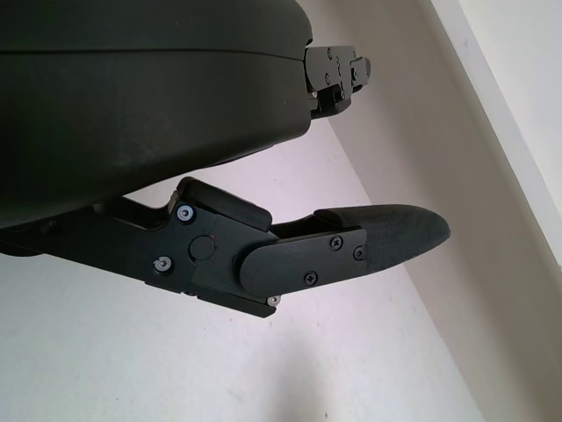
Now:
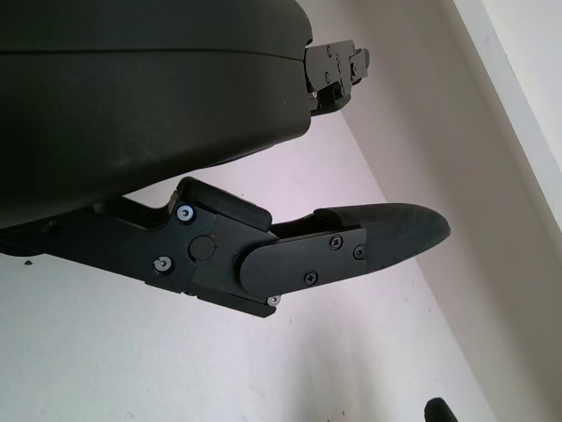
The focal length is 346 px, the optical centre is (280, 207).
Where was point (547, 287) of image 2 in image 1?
[530, 285]
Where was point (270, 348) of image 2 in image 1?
[249, 352]
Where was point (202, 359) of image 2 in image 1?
[178, 365]
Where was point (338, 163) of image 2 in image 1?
[323, 165]
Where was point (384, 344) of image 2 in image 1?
[368, 345]
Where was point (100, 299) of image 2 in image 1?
[70, 308]
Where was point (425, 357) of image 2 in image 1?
[410, 357]
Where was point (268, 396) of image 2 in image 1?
[246, 400]
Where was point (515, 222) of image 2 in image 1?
[499, 221]
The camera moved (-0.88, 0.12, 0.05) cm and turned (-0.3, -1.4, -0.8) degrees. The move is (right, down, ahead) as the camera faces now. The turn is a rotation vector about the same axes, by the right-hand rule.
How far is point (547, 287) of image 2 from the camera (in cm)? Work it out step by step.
Same point in image 1: (530, 285)
Lens distortion: small
Corrected for the turn = (530, 285) rotated by (0.3, 1.4, 0.8) degrees = (542, 288)
Disparity in x = 542 - 547 = -5 px, too small to triangulate
Depth ~ 60.0 cm
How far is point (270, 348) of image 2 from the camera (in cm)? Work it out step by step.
Same point in image 1: (249, 352)
Lens distortion: small
Corrected for the turn = (249, 352) rotated by (0.3, 1.4, 0.8) degrees = (256, 349)
Disparity in x = 256 - 270 = -14 px
Pixels from centre = 256 - 280 = -24 px
Depth = (focal length * move right - pixels from centre * move ahead) / disparity = (346 * (-0.88) - (-24) * 0.05) / (-14) = (-304.48 - (-1.2)) / (-14) = -303.28 / (-14) = 21.7 cm
